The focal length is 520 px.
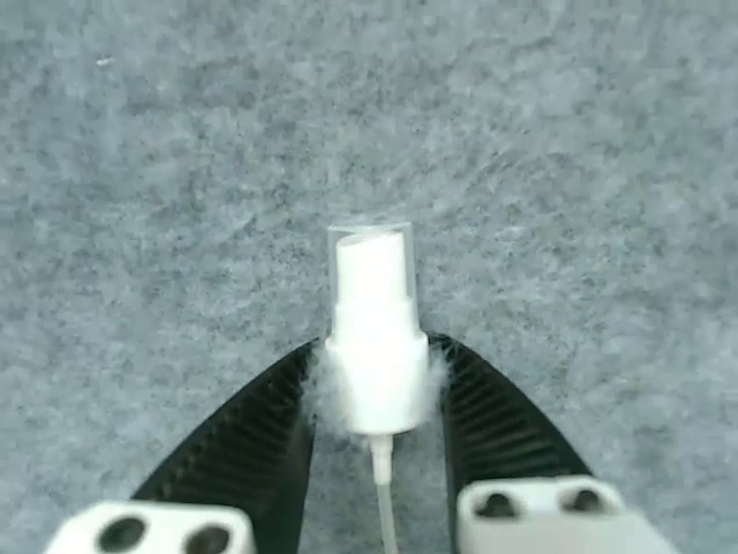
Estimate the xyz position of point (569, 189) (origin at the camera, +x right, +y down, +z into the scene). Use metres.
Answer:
(0.041, -0.018, 0.108)

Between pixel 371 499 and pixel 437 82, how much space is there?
101 mm

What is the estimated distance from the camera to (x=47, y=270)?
0.386ft

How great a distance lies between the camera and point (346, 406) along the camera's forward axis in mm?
113

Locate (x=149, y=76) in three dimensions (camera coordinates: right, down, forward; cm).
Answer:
(-4.4, -3.9, 10.4)

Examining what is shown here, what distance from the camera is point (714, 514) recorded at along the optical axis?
0.435ft

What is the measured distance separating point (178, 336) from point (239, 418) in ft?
0.105

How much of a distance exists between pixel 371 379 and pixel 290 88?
0.202 feet

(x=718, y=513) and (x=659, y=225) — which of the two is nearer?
(x=659, y=225)

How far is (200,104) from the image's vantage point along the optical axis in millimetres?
105

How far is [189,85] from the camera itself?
104 millimetres

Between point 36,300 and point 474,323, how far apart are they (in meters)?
0.100

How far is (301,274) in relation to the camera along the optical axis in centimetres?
11.6

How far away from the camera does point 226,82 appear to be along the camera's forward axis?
10.4cm

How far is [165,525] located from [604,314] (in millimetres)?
95

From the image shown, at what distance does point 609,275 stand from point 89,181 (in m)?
0.113

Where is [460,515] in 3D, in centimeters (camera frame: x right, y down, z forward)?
(1.4, 3.5, 7.7)

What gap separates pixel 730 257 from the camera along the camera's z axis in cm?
11.1

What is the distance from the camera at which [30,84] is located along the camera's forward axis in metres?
0.105

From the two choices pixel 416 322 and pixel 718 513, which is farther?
pixel 718 513

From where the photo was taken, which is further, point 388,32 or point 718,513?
point 718,513
